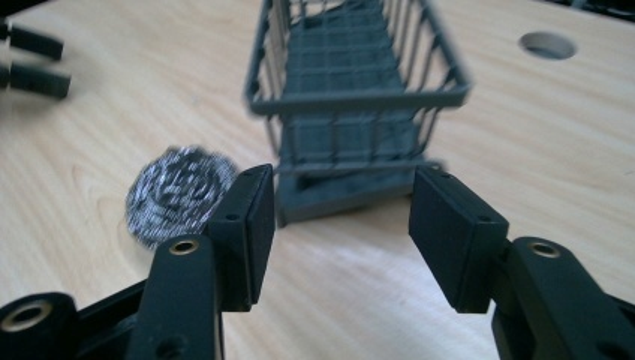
**Looking at this photo, what's the depth of the basket located at (352,98)?**
12.7 centimetres.

**Need depth of the scrubber located at (175,194) from the camera.**
18.3 centimetres.

**Pixel (463,303) or pixel (397,60): which one is farther away from the camera?**
Pixel (397,60).

